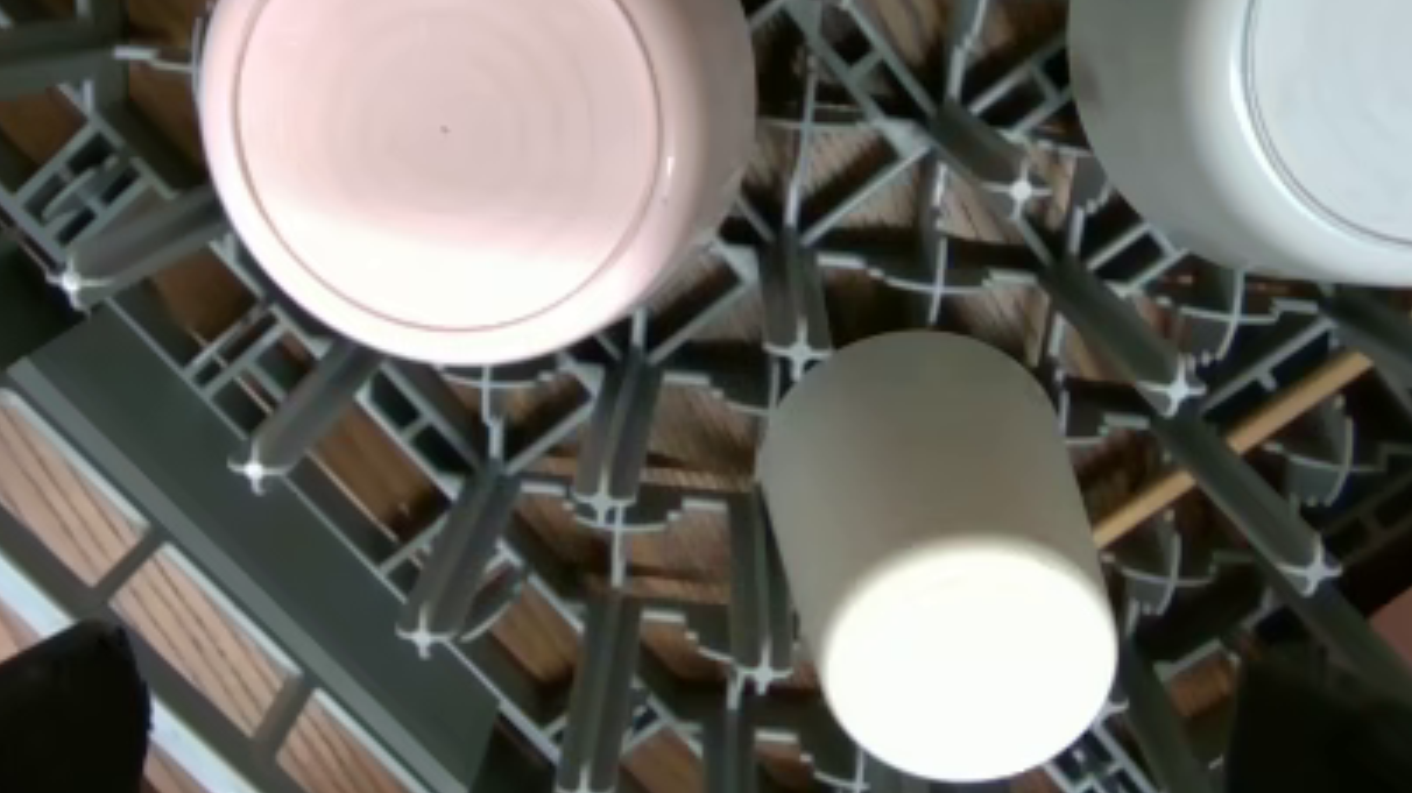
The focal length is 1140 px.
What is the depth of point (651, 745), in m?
0.348
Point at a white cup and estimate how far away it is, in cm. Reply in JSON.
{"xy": [924, 508], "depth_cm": 21.6}
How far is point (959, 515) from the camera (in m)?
0.212
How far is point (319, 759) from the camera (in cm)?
28.6
